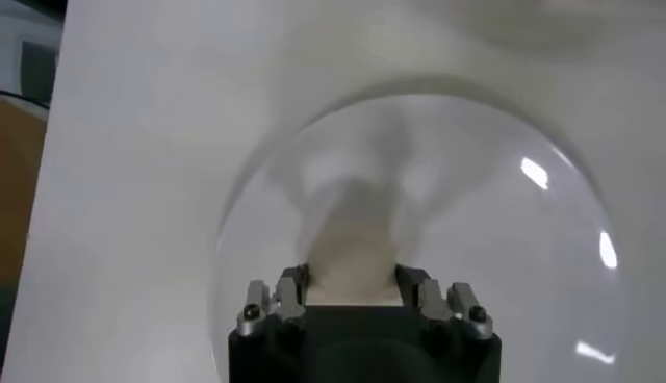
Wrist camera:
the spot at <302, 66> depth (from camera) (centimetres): 26.5
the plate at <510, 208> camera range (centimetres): 26.7
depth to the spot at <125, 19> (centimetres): 25.9
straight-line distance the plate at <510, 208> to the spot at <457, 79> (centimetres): 11.0
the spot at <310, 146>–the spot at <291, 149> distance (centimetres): 1.4
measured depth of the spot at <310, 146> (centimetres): 25.1
